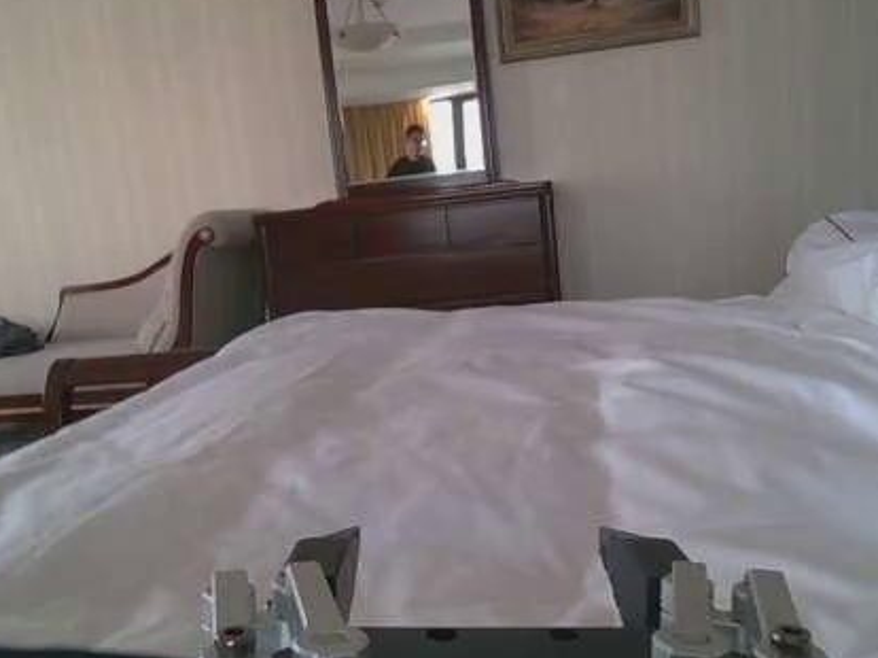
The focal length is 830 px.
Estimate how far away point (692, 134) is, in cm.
338.1
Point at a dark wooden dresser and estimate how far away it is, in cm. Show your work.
Pixel: (454, 247)
Edges: (264, 262), (554, 240)
Size in the image = √((554 − 264)² + (262 − 240)²) = 291 px
True size ≈ 113.6 cm
Depth = focal length × true size ÷ size in the image = 830 × 113.6 ÷ 291 = 324.0 cm
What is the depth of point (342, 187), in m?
3.60
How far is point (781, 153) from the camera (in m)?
3.34
